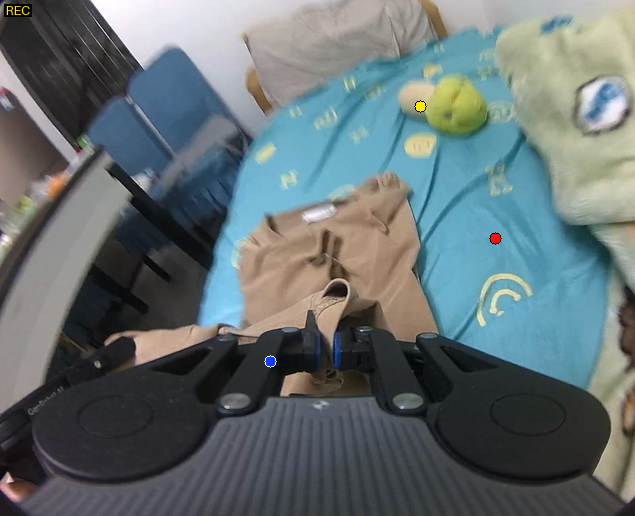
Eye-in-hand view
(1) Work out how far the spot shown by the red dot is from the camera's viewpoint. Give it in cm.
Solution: Depth: 32.8cm.
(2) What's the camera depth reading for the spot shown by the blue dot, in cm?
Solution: Maybe 7.5cm.
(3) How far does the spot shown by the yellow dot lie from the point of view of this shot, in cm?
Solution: 51.6cm, roughly.
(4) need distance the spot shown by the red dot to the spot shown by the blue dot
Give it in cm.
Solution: Approximately 34.6cm.
